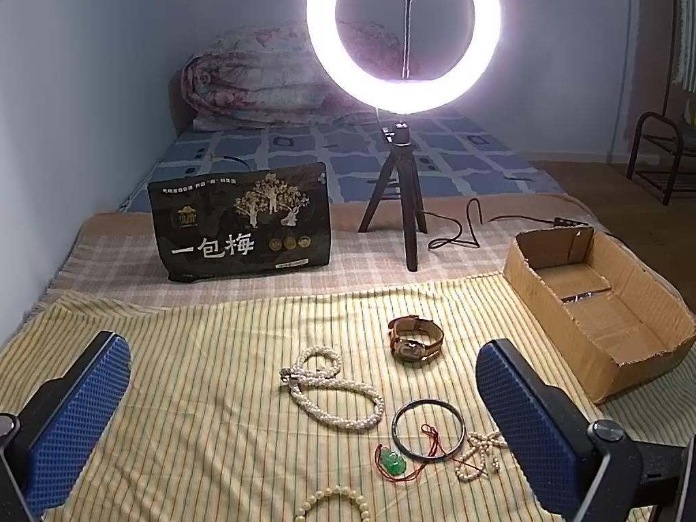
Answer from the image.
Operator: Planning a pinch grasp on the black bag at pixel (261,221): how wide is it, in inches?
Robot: 5.5 in.
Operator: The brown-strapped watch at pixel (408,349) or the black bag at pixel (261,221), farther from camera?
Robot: The black bag.
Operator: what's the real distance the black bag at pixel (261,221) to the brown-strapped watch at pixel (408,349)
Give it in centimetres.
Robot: 25.8 cm.
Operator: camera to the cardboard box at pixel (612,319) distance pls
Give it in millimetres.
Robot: 431 mm.
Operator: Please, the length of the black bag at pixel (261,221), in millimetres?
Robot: 238 mm.
